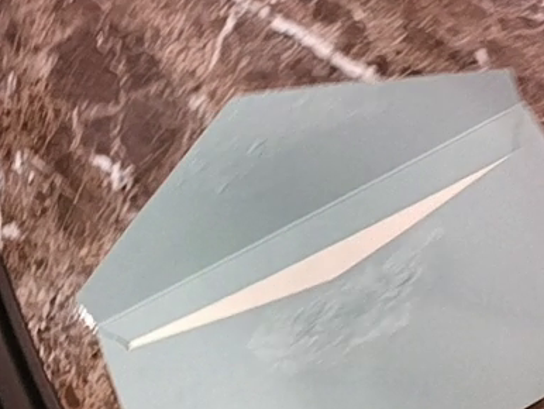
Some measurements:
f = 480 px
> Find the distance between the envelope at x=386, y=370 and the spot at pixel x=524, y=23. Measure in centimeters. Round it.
17
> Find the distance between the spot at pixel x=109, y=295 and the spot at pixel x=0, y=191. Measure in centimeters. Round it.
11
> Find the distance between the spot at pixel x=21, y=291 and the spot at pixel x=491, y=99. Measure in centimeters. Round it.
25
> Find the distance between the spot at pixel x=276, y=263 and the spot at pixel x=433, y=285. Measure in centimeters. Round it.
6
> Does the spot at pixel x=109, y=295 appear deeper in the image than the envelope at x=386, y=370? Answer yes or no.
yes
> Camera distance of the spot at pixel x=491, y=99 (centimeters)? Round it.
19
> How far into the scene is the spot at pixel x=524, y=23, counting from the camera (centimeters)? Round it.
20
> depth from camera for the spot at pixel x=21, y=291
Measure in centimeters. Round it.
23
